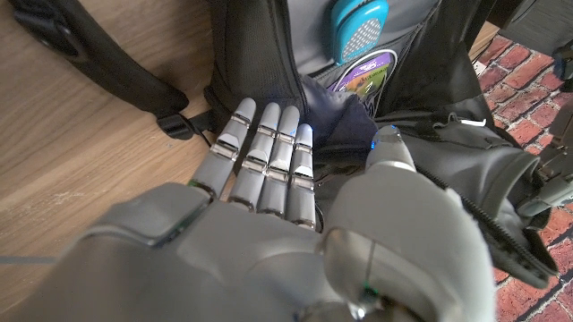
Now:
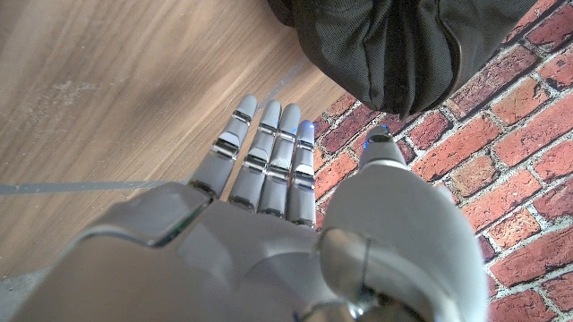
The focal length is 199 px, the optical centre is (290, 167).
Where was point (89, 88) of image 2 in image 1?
[79, 195]
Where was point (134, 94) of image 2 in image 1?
[109, 198]
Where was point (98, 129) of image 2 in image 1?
[70, 218]
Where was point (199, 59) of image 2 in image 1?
[164, 180]
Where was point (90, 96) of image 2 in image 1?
[77, 199]
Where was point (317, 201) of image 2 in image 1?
hidden
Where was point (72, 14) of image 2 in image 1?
[90, 163]
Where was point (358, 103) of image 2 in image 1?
hidden
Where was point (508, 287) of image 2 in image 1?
out of view
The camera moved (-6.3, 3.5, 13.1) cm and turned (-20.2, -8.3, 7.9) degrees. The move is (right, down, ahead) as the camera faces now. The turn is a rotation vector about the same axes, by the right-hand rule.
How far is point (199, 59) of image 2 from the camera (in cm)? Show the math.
Match in image 1: (164, 180)
Lens distortion: small, but non-square pixels can throw off triangulation
Depth ≈ 22.2 cm
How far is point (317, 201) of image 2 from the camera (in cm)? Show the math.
Match in image 1: hidden, so can't triangulate
Depth ≈ 61.1 cm
